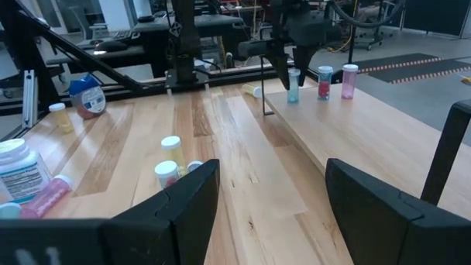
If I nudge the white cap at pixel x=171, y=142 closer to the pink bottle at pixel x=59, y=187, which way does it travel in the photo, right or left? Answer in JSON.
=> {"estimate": "left"}
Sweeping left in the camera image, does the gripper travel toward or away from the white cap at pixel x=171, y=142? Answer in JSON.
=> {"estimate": "toward"}
